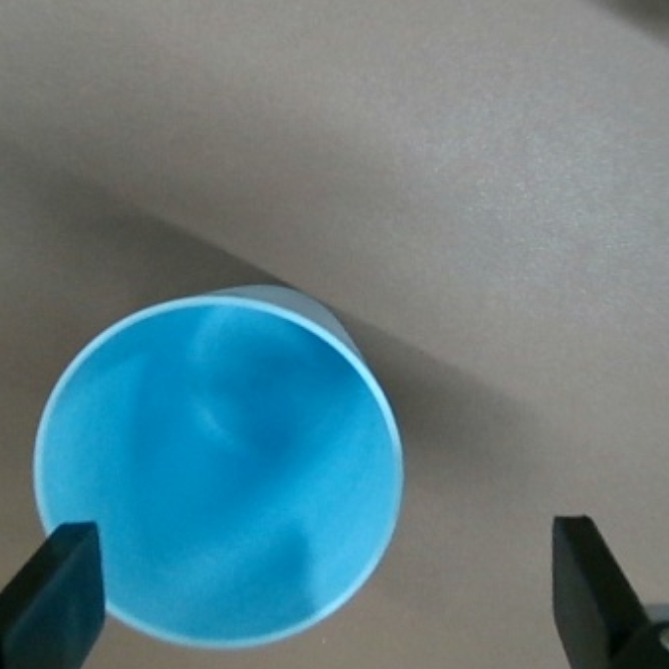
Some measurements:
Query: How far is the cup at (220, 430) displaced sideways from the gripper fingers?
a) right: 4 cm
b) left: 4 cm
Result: b) left: 4 cm
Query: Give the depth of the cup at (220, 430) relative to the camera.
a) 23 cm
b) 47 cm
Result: a) 23 cm
